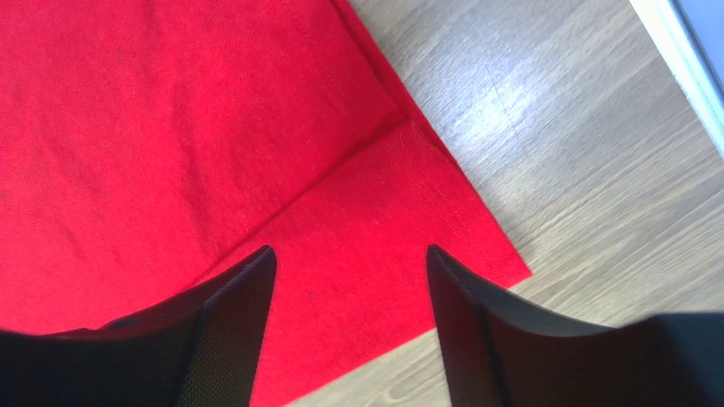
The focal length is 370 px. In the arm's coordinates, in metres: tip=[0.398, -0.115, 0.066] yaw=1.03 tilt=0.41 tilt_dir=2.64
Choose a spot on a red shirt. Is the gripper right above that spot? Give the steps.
Red shirt: pixel (399, 221)
Where the gripper would land: (356, 199)
Gap right in the image: about 0.024 m
Gap up in the image: about -0.014 m
Image right, in the arm's axes = (cos(yaw), sin(yaw)) = (cos(1.03), sin(1.03)) = (0.515, 0.857)
Image up, in the arm's axes = (-sin(yaw), cos(yaw)) = (-0.857, 0.515)
Move = gap right * image right + gap up * image up = 0.024 * (0.515, 0.857) + (-0.014) * (-0.857, 0.515) = (0.024, 0.013) m
New position = tip + move = (0.398, -0.115) + (0.024, 0.013) = (0.422, -0.102) m
Length of the move = sqrt(0.024^2 + 0.013^2) = 0.027 m
Lined up (within 0.02 m)? 0.027 >= 0.02, so no
